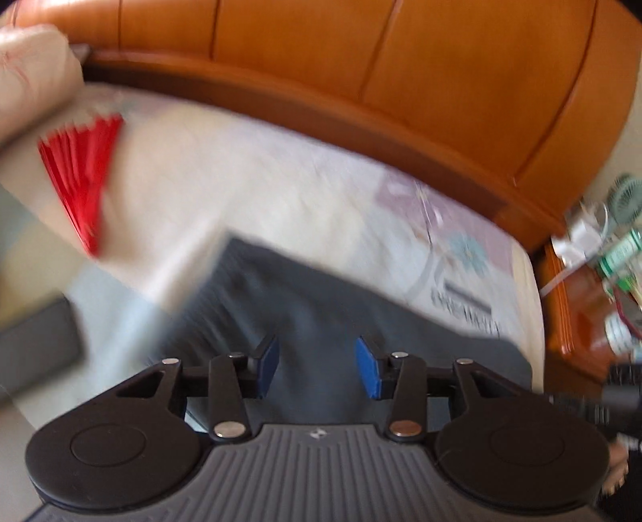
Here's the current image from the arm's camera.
From where the picture was taken, the bed sheet seen at 249,192 is about thirty-three centimetres away.
The distance from the camera to the spot at pixel 326,325 comes out to twenty-three centimetres.
The vector from the bed sheet seen at 249,192 to the spot at pixel 145,242 has a length of thirteen centimetres.
In the real scene, the spot at pixel 326,325 and the spot at pixel 443,131 are separated by thirty-one centimetres, point to point.
The distance from the camera to the spot at pixel 247,225 comes out to thirty centimetres.
Of the pair the spot at pixel 413,151 and the spot at pixel 145,242, the one farther out is the spot at pixel 413,151.
distance from the spot at pixel 510,192 to the spot at pixel 247,225 is roughly thirty-six centimetres
